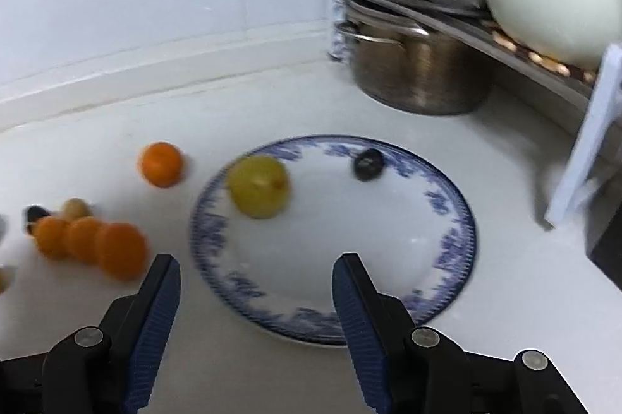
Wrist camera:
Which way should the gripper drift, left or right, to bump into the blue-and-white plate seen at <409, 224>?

Right

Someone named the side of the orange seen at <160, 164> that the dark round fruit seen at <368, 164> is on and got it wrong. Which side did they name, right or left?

Left

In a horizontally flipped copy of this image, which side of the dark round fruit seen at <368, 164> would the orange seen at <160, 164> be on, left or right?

Right

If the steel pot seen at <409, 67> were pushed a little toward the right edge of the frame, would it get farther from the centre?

Yes

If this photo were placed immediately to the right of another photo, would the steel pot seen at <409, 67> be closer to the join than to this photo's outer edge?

No

